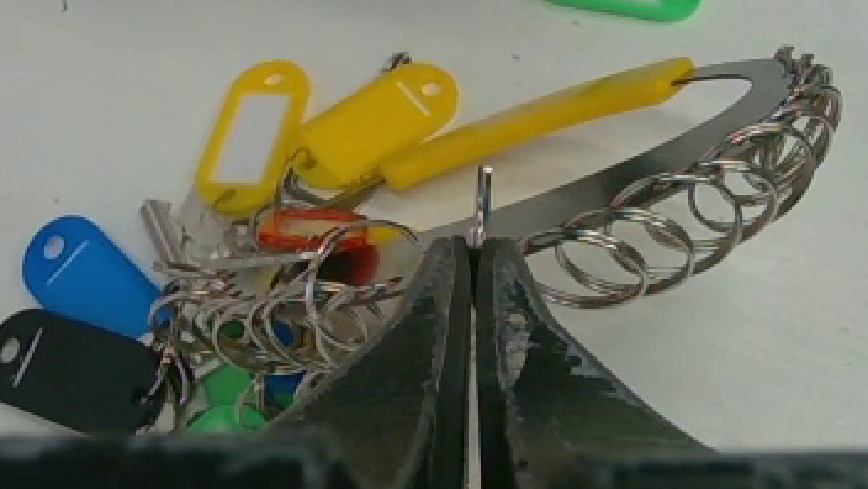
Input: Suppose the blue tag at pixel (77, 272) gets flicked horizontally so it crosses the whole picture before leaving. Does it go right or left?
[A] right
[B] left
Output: A
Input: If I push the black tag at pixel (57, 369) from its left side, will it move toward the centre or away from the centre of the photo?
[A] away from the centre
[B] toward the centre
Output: B
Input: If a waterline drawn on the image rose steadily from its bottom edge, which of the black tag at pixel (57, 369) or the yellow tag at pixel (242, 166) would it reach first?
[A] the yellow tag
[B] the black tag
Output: B
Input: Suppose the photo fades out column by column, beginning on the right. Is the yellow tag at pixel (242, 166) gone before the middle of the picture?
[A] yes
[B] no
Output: B
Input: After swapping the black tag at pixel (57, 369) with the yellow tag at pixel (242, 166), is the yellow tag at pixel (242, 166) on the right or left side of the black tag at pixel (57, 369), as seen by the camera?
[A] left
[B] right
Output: A
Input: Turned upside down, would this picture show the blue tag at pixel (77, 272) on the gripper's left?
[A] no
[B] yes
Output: A
